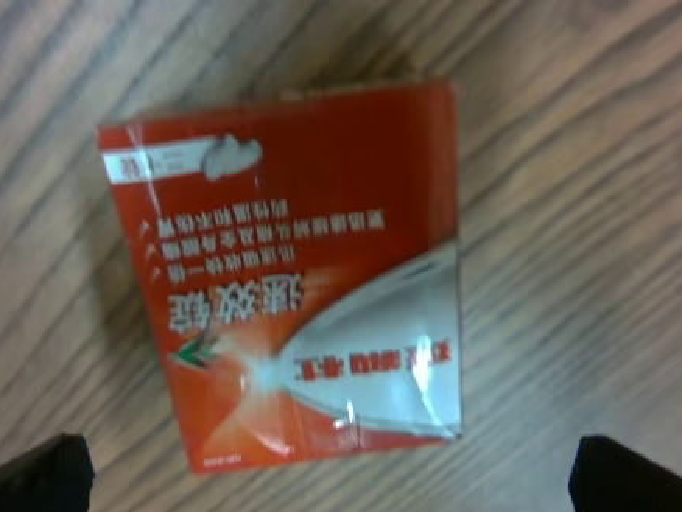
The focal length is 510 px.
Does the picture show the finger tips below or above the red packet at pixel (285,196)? Below.
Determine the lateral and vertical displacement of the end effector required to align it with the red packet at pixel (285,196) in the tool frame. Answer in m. Left by 0.008 metres / up by 0.043 metres.
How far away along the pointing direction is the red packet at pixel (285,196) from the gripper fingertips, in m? 0.030 metres.
